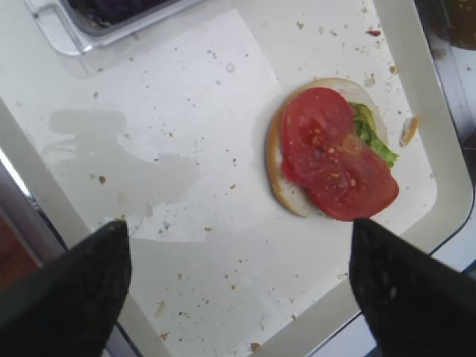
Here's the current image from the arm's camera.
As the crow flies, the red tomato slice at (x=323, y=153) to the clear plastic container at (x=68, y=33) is 6.1 inches.
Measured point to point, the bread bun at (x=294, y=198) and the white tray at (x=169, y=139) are 3.4 inches apart.
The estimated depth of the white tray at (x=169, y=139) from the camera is 8.4 inches.
